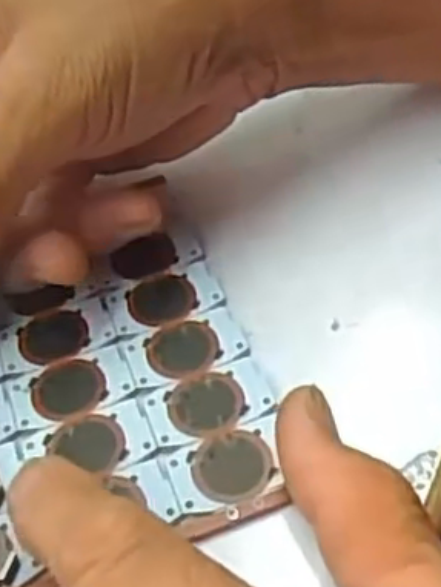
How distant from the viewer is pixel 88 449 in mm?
220

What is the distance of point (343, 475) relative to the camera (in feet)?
0.621

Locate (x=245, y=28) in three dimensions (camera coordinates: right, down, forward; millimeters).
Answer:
(6, -68, 230)

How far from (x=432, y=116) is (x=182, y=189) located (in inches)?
3.40

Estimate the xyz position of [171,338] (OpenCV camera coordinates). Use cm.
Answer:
(-1.3, 1.1, 24.0)

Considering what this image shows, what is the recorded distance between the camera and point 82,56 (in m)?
0.207

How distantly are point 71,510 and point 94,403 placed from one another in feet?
0.181

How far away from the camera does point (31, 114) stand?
20.6 centimetres

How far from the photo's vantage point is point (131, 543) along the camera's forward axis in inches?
6.50

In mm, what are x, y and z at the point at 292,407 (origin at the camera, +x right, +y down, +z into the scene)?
(16, 25, 206)

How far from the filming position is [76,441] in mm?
221

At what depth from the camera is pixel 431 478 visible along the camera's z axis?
20.9 centimetres

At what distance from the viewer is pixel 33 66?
0.205 meters

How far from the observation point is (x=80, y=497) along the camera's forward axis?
0.180 meters
